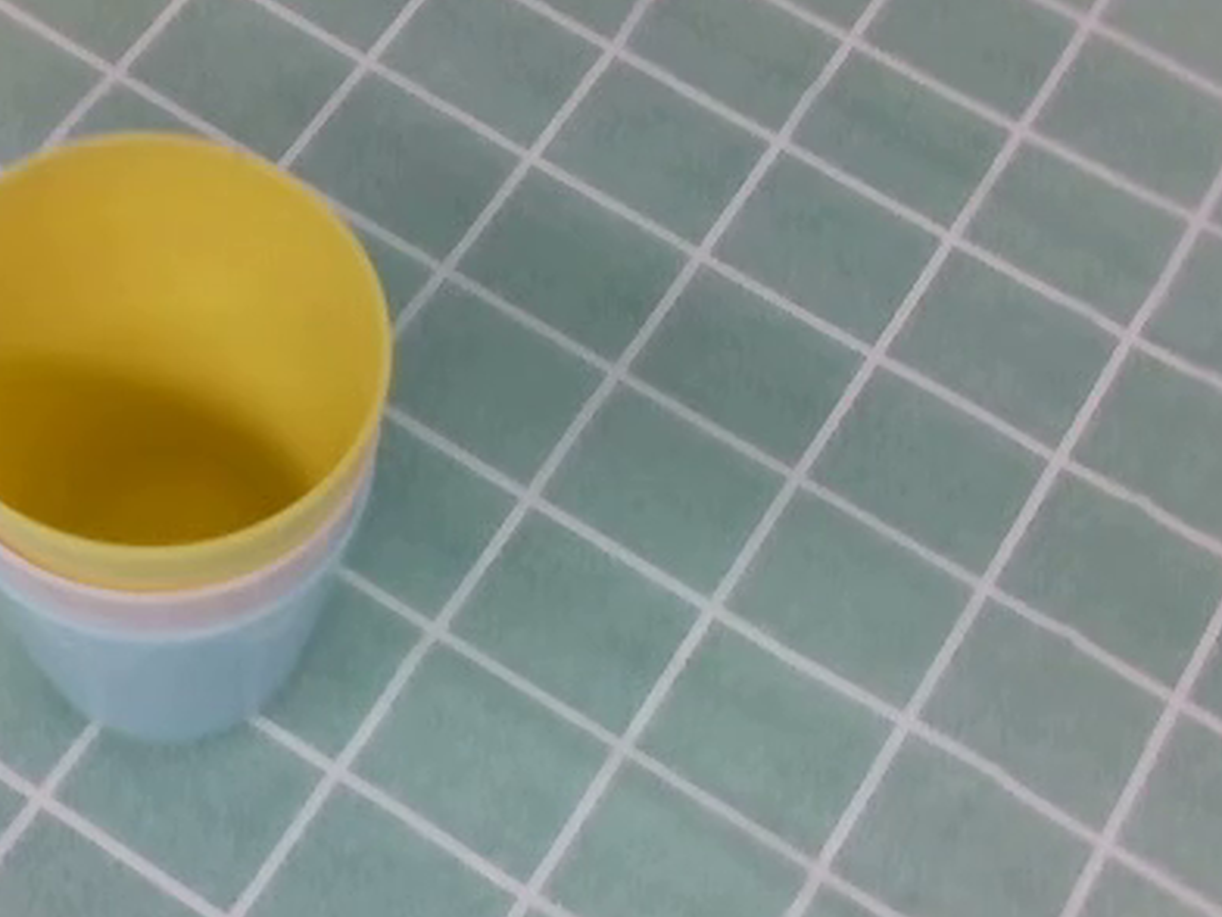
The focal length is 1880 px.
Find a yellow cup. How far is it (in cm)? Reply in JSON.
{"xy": [151, 329], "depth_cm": 35.5}
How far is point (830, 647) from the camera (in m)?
0.416
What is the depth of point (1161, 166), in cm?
47.0
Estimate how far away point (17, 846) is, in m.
0.387
